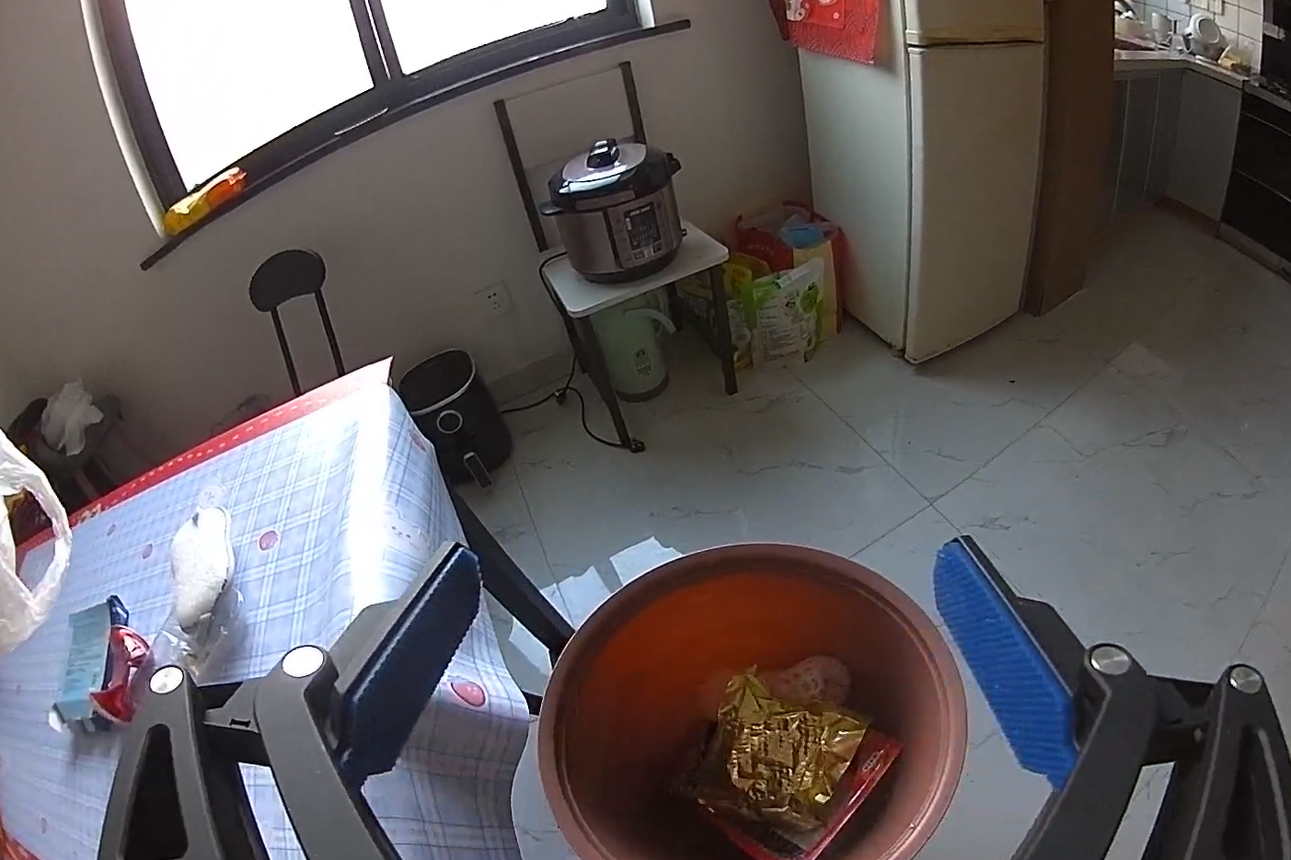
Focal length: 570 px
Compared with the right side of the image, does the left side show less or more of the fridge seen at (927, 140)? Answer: less
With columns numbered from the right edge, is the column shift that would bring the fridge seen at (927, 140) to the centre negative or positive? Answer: positive
